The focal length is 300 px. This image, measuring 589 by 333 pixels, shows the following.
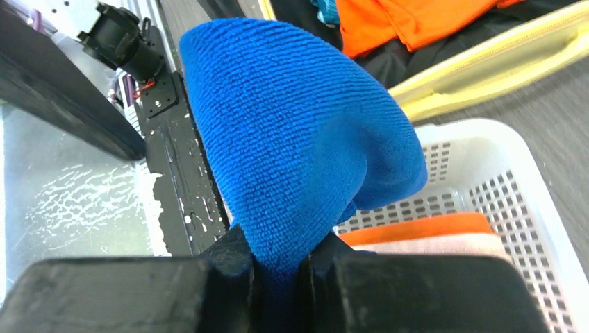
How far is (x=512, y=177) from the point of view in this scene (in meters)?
0.253

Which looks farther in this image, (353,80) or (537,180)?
(537,180)

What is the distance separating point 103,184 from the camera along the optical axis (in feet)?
1.763

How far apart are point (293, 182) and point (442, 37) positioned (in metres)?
0.365

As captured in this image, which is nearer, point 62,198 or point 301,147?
point 301,147

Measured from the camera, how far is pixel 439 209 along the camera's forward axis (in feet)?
1.141

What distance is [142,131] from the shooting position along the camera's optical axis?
0.537 m

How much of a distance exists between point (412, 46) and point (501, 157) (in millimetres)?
175

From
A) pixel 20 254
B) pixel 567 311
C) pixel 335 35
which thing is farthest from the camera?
pixel 20 254

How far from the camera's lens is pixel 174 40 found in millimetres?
575

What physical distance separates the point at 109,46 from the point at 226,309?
529 millimetres

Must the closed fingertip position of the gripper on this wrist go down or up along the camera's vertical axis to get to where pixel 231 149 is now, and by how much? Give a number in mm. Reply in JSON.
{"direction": "up", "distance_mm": 23}

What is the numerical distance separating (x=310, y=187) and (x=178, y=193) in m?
0.439

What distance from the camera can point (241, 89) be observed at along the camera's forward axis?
0.253 ft

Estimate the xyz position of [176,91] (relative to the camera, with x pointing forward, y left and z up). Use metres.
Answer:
(0.533, 0.205, 0.140)

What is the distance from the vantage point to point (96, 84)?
62.1cm

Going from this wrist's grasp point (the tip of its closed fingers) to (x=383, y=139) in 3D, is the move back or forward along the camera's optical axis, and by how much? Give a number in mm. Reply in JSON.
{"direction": "back", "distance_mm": 46}

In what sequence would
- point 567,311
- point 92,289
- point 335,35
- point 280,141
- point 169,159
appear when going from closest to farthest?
point 92,289 → point 280,141 → point 567,311 → point 335,35 → point 169,159

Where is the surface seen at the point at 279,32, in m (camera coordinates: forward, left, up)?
(0.077, 0.003, 0.036)

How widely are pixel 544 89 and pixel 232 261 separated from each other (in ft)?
1.395

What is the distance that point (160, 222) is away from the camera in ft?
1.556

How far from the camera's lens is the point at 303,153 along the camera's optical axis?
0.080m

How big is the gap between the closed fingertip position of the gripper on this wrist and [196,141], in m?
0.383

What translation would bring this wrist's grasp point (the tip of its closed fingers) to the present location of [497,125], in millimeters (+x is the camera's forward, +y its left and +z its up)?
(106, -180, 57)

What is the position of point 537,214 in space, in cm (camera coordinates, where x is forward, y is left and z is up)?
(23.1, -19.3, -3.4)

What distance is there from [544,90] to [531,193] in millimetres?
186

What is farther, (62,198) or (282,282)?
(62,198)
